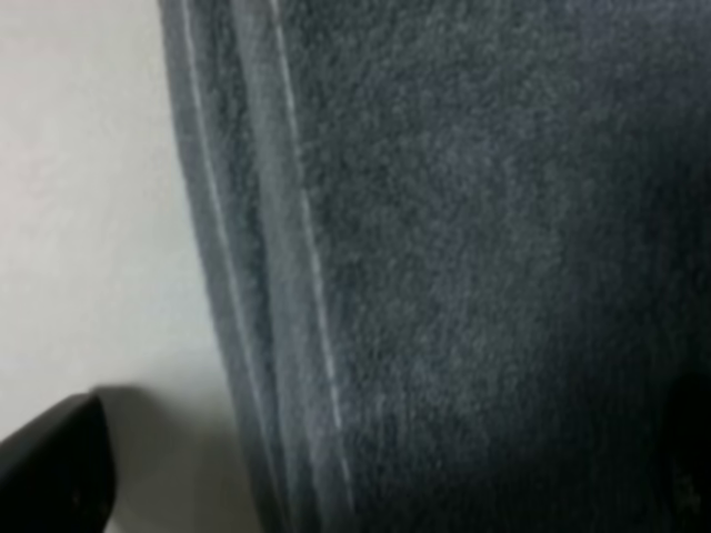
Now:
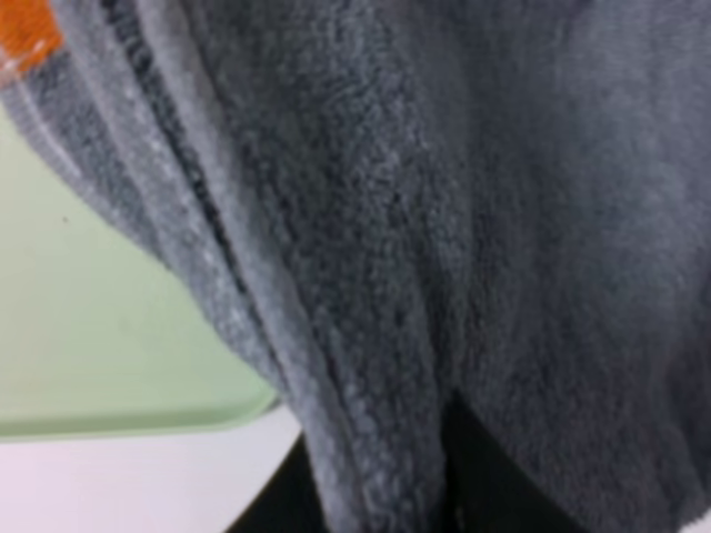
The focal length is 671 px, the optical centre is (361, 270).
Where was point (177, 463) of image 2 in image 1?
out of view
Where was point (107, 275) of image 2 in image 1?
out of view
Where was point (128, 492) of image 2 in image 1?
out of view
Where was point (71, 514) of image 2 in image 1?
out of view
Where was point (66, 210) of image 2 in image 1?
out of view
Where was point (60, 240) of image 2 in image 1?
out of view
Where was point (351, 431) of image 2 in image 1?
moved
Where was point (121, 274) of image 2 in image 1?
out of view
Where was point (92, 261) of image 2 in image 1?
out of view
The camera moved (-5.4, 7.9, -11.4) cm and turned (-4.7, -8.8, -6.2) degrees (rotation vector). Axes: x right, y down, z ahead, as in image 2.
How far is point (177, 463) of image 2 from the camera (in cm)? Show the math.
Match in image 1: out of view, so can't triangulate
Depth by eye ~ 28.9 cm
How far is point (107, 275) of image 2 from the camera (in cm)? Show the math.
Match in image 1: out of view, so can't triangulate
Depth by eye ~ 27.1 cm
